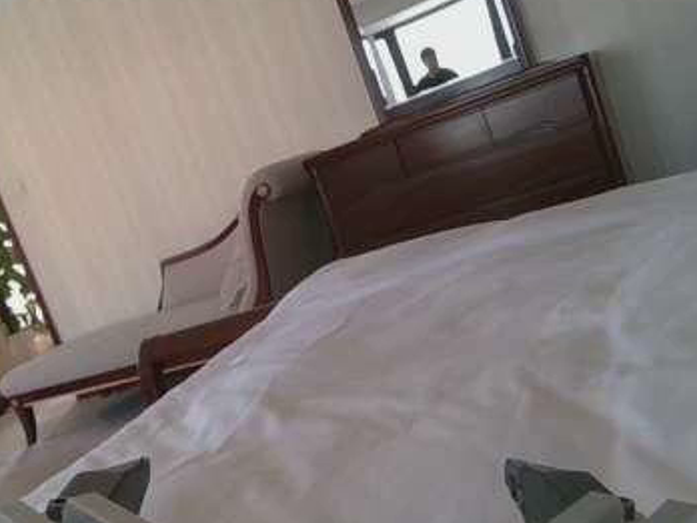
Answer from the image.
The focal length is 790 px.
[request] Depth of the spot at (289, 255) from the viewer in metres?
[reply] 3.34 m from the camera.
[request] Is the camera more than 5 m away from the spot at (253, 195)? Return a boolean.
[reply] false
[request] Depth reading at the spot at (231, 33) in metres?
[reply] Somewhere near 3.76 m.
